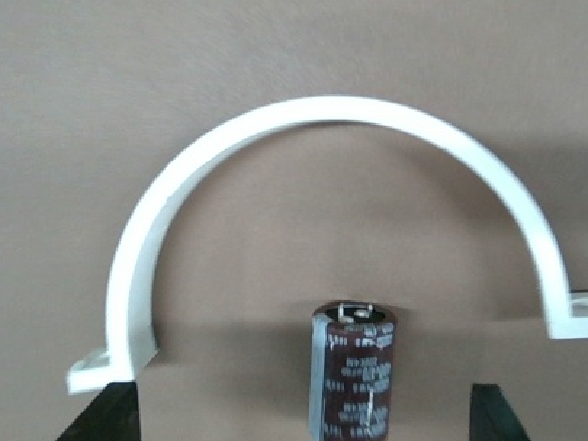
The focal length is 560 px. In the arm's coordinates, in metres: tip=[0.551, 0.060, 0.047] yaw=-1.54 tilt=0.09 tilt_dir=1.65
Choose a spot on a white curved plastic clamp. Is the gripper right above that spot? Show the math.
White curved plastic clamp: pixel (336, 109)
Spot straight below the gripper: (318, 373)
Gap right in the image ≈ 0.009 m
Gap up in the image ≈ 0.090 m
Image right, in the arm's axes = (cos(yaw), sin(yaw)) = (cos(-1.54), sin(-1.54)) = (0.031, -1.000)
Image up, in the arm's axes = (-sin(yaw), cos(yaw)) = (1.000, 0.031)
Move = gap right * image right + gap up * image up = 0.009 * (0.031, -1.000) + 0.090 * (1.000, 0.031) = (0.090, -0.006) m
Target = tip + move = (0.551, 0.060) + (0.090, -0.006) = (0.641, 0.054) m
Length of the move = sqrt(0.090^2 + (-0.006)^2) = 0.090 m
Lined up (within 0.02 m)? 0.090 >= 0.02, so no
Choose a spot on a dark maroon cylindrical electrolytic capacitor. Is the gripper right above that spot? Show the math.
Dark maroon cylindrical electrolytic capacitor: pixel (354, 376)
Spot straight below the gripper: (318, 373)
Gap right in the image ≈ 0.013 m
Gap up in the image ≈ 0.000 m
Image right, in the arm's axes = (cos(yaw), sin(yaw)) = (cos(-1.54), sin(-1.54)) = (0.031, -1.000)
Image up, in the arm's axes = (-sin(yaw), cos(yaw)) = (1.000, 0.031)
Move = gap right * image right + gap up * image up = 0.013 * (0.031, -1.000) + 0.000 * (1.000, 0.031) = (0.000, -0.013) m
Target = tip + move = (0.551, 0.060) + (0.000, -0.013) = (0.551, 0.047) m
Length of the move = sqrt(0.000^2 + (-0.013)^2) = 0.013 m
Lined up (within 0.02 m)? 0.013 < 0.02, so yes
